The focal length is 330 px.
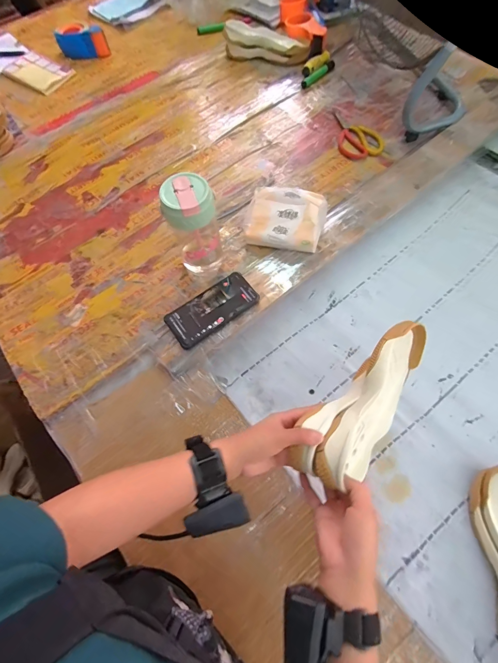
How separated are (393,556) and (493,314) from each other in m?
0.471

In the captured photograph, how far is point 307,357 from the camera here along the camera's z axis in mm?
620

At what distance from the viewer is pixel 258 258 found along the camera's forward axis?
2.188ft

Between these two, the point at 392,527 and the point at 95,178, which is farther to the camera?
the point at 95,178

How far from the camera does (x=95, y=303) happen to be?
25.22 inches

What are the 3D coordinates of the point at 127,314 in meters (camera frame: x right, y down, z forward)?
(-0.233, -0.032, 0.622)

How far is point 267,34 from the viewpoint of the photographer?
915 mm

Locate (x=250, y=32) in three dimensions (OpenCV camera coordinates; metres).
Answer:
(0.003, -0.839, 0.914)

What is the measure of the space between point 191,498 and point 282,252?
465 millimetres

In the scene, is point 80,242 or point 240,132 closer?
point 80,242

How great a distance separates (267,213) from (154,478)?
1.607 ft

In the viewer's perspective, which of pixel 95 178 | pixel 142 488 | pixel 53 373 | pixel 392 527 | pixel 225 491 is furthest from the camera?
pixel 95 178

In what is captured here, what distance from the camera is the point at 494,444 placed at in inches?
21.06

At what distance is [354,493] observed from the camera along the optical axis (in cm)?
36.0

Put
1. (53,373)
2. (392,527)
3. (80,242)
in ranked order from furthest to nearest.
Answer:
(80,242)
(53,373)
(392,527)

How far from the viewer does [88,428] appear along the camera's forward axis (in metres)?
0.545

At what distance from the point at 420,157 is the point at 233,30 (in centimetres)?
65.1

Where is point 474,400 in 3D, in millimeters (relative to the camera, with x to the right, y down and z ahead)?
(392, 120, 566)

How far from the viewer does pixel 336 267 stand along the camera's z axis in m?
0.694

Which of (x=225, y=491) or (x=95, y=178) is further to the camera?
(x=95, y=178)

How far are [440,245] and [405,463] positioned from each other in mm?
470

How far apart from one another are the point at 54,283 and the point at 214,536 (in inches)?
22.18

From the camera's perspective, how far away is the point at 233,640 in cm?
41.9
